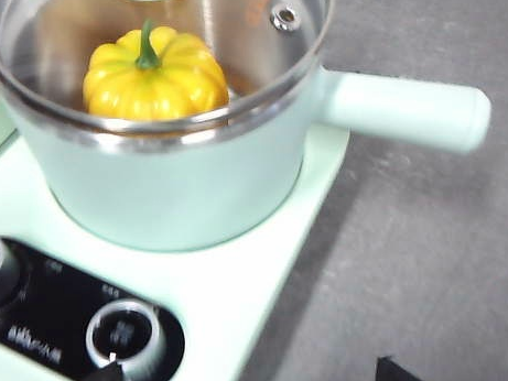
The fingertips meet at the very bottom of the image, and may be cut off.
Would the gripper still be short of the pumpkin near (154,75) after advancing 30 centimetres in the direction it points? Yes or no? No.
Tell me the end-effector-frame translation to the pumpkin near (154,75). 5.0 centimetres to the left, 6.7 centimetres up, 17.5 centimetres forward.
